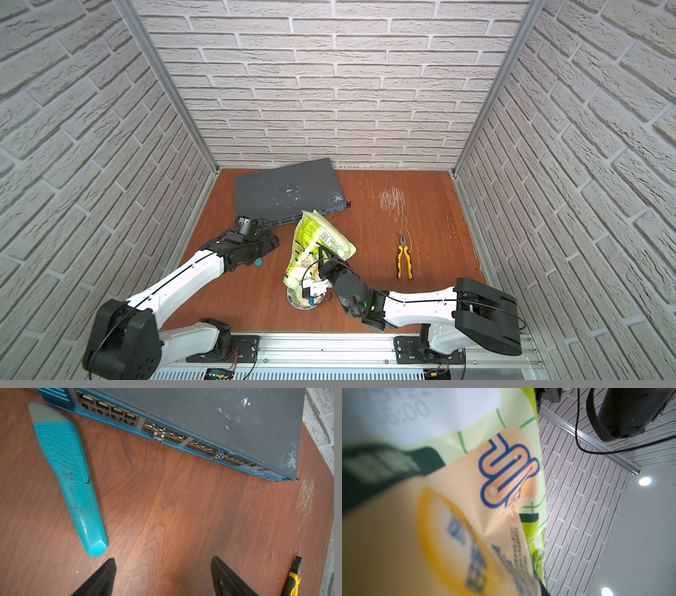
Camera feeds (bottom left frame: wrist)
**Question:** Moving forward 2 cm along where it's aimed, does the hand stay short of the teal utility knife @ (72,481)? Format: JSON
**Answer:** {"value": true}

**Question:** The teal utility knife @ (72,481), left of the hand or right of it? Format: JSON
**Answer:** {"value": "left"}

